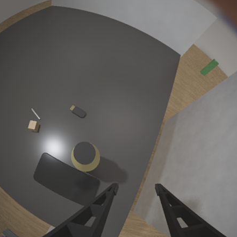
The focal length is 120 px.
Relative to the jaws, the side-to-side position of the bottle is 0.065 meters left.
The jaws are nearer to one of the block and the phone, namely the phone.
Relative to my fingers, the driver bit is on my left.
